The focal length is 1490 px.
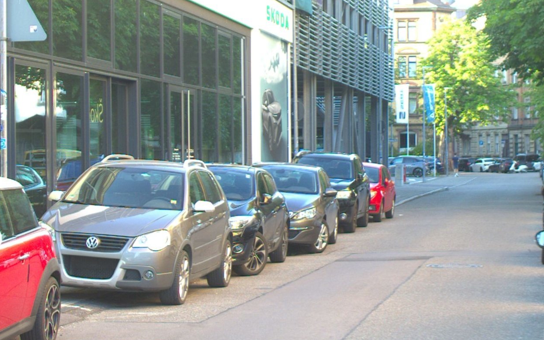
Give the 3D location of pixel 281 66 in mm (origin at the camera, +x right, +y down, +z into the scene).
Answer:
(258, -2829, 40893)

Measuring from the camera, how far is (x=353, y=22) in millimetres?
56956

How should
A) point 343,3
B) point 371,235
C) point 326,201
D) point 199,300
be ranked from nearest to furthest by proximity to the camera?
point 199,300, point 326,201, point 371,235, point 343,3

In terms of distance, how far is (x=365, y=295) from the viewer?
1677 cm

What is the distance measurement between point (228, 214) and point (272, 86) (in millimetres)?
21857

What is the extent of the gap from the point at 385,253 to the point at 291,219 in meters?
3.29

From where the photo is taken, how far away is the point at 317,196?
2530 cm

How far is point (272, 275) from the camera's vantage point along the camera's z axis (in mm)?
20399

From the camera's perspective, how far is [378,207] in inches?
1348

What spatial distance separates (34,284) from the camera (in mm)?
11398

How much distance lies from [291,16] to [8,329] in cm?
3109

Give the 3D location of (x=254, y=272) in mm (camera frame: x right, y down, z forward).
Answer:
(-230, 1372, 20074)

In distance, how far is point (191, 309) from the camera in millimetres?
15458

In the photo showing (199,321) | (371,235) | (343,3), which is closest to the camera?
(199,321)

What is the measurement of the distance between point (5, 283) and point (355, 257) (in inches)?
544

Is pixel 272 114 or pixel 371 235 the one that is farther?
pixel 272 114

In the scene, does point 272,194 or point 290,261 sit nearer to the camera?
point 272,194

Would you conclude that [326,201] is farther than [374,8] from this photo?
No

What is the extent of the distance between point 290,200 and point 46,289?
10.7 meters

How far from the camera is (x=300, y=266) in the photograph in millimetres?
21635

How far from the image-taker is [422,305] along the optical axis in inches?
610

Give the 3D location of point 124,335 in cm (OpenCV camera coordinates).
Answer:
(-131, 146, 1315)

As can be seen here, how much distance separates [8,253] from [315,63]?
41.1 m
